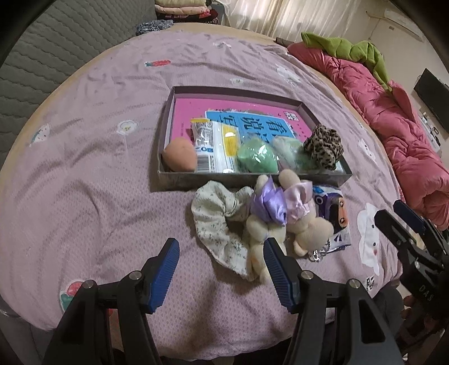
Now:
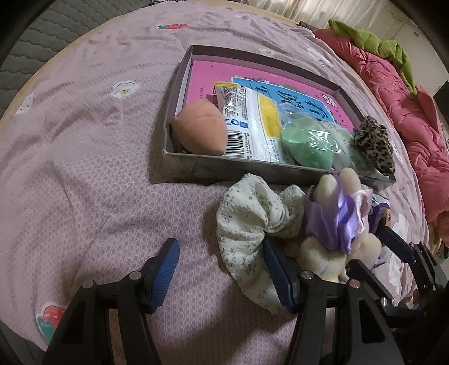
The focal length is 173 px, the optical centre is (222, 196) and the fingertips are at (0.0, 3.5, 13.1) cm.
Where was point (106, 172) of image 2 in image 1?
[121, 186]
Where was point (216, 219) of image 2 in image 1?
[191, 209]
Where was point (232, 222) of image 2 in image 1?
[201, 210]
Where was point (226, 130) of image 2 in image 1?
[196, 156]
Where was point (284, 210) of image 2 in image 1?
[236, 201]
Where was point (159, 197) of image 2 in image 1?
[156, 199]
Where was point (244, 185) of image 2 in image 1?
[207, 187]
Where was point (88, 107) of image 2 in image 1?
[100, 141]
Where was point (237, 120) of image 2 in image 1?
[206, 147]
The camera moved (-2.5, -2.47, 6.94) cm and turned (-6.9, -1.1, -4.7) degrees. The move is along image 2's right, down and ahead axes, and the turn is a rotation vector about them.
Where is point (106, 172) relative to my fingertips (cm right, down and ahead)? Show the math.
Same point in image 1: (121, 186)
Lens distortion: large, but it mostly cancels out here
Corrected for the turn = (121, 186) rotated by (6.9, 1.1, 4.7) degrees = (126, 157)
Shift in x = 126 − 106 = 20 px
Pixels from centre = 126 − 222 = -96 px
Depth = (focal length × move right − pixels from centre × move ahead) / shift = (173 × (-2.5) − (-96) × 6.94) / 20 = (-432.5 − (-666.24)) / 20 = 233.74 / 20 = 11.7 cm
Right of the camera ≈ -9.5 cm
Down from the camera ≈ -2.0 cm
Offset = (right, down, depth) − fingertips = (-9.5, -2.0, 11.7) − (0.0, 3.5, 13.1) = (-9.5, -5.5, -1.4) cm
Between the fingers? no
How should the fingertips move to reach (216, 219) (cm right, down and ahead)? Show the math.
Same point in image 1: (191, 209)
Lens distortion: small
Corrected for the turn = (191, 209) rotated by (6.9, 1.1, 4.7) degrees = (194, 186)
Shift in y = 186 − 219 = -33 px
Pixels from centre = 186 − 196 = -10 px
Depth = (focal length × move down − pixels from centre × move ahead) / shift = (173 × (-2.47) − (-10) × 6.94) / (-33) = (-427.31 − (-69.4)) / (-33) = -357.91 / (-33) = 10.8 cm
Right of the camera = (x − centre x) × depth / focal length = (216 − 222) × 10.8 / 173 = -0.4 cm
Down from the camera = (y − centre y) × depth / focal length = (219 − 196) × 10.8 / 173 = 1.4 cm
Offset = (right, down, depth) − fingertips = (-0.4, 1.4, 10.8) − (0.0, 3.5, 13.1) = (-0.4, -2.1, -2.3) cm
Between the fingers? no
